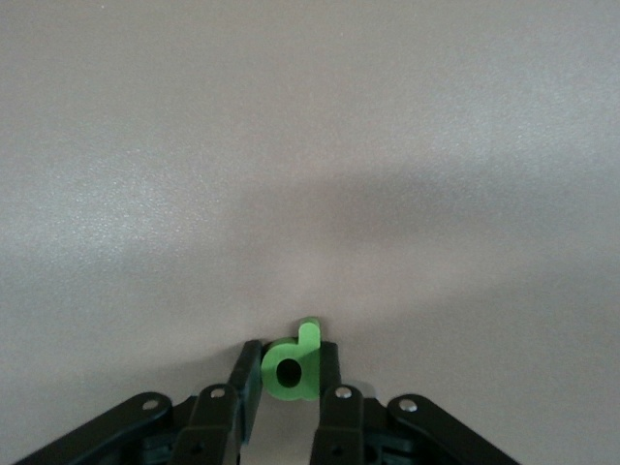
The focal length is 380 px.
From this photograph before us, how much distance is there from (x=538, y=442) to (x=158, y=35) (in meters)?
0.236

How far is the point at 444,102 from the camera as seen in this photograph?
0.504 ft

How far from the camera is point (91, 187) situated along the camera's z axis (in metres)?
0.153

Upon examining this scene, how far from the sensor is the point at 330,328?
0.521 ft

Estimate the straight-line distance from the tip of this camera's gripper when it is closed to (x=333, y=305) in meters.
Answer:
0.039

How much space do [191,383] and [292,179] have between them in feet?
0.315

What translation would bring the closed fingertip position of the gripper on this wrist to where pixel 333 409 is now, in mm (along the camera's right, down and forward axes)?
(16, -12, -55)

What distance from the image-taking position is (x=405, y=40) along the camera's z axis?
0.152 metres

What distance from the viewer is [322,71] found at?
0.498ft

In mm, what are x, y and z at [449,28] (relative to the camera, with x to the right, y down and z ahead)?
(56, -85, 152)

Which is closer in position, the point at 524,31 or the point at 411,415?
the point at 411,415

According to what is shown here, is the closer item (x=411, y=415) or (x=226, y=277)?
(x=411, y=415)

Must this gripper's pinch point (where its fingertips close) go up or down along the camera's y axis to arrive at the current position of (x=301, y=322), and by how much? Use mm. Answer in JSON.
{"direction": "up", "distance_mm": 26}

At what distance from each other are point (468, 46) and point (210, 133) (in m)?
0.111

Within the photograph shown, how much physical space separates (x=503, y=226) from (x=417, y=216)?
3.7cm

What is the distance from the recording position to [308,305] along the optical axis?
0.158 meters

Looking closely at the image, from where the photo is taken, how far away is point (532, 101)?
15.4cm

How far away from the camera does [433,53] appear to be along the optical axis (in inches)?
5.99

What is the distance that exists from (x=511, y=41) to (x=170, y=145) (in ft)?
0.480

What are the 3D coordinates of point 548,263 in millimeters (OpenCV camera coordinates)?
(101, 11, 159)

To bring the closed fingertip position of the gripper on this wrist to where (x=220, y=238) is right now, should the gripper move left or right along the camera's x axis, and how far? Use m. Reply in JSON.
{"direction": "left", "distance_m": 0.028}

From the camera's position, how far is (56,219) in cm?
15.3

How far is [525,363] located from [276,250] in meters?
0.118

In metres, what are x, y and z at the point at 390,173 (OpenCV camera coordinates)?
(0.032, -0.026, 0.155)

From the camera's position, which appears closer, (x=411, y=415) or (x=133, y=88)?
(x=411, y=415)
